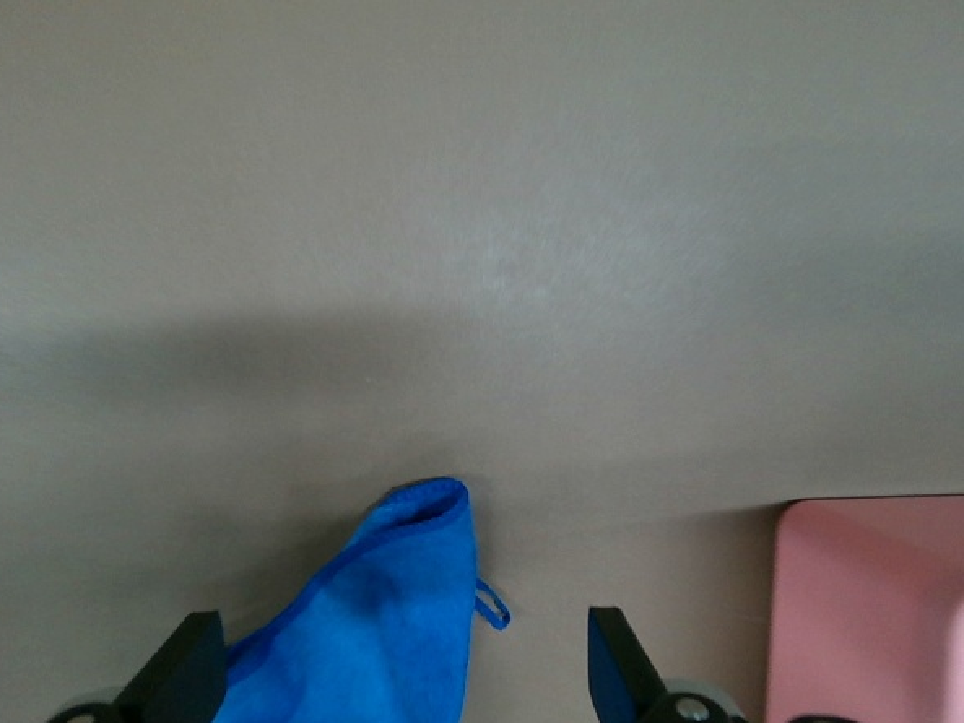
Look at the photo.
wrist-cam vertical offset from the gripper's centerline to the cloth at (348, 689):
Down 0.063 meters.
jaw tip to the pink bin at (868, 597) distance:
0.156 meters.
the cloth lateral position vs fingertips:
Left 0.027 meters.
